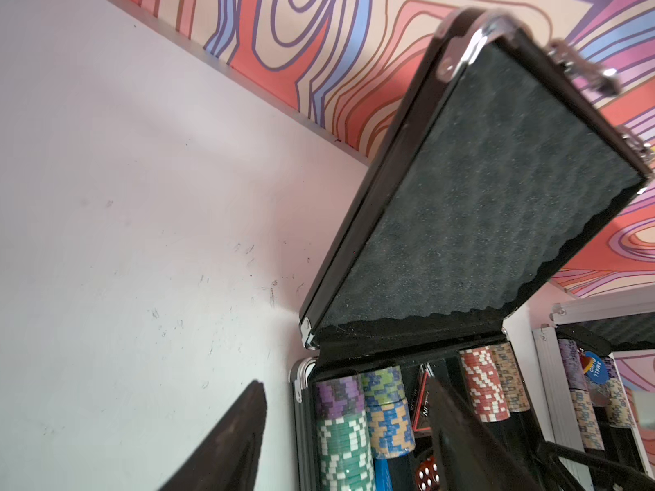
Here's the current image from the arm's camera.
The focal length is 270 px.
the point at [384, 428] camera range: 218 millimeters
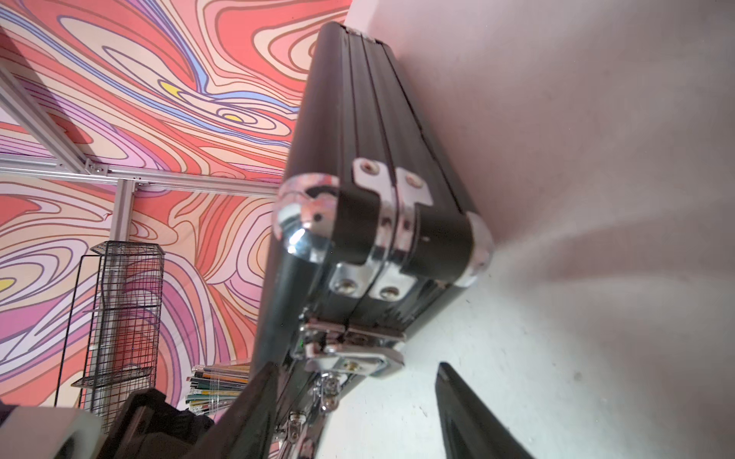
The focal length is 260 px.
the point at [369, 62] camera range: 160 millimeters
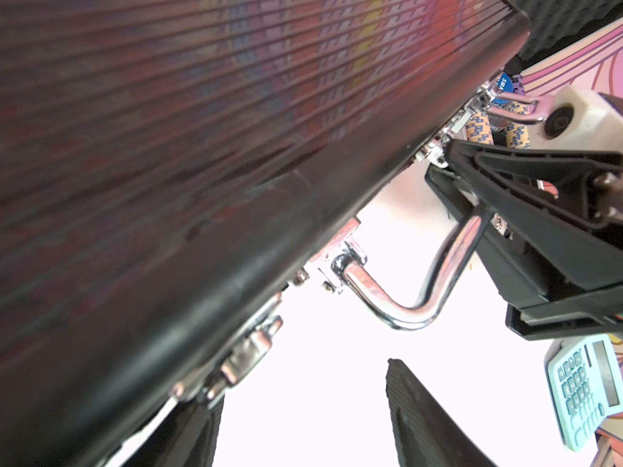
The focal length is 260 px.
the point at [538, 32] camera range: 353 millimeters
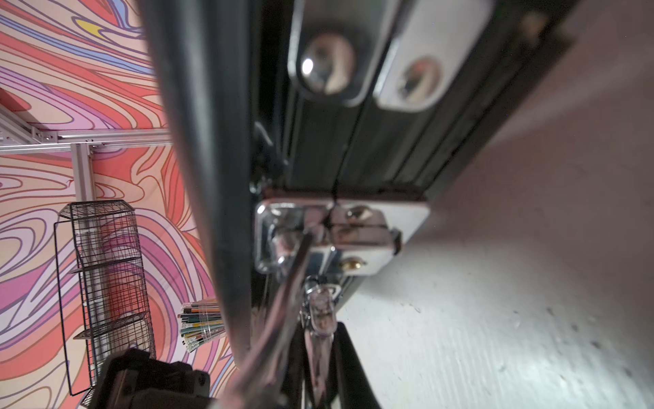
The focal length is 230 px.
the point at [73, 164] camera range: 573 millimeters
